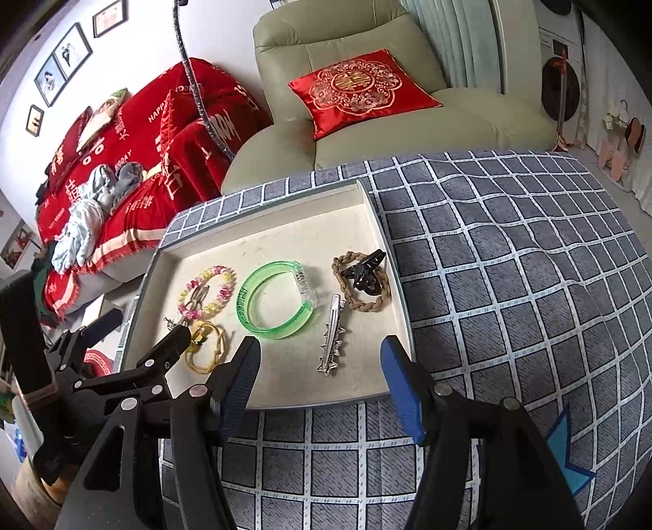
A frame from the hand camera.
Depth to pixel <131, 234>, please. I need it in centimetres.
85.7 cm.
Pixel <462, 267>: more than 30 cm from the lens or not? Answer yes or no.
No.
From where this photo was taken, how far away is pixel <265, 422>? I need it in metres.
0.172 m.
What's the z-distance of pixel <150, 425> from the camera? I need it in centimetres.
6.2 cm.
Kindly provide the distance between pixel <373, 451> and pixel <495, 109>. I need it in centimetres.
84.5 cm.
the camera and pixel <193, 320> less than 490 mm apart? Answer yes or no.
Yes.
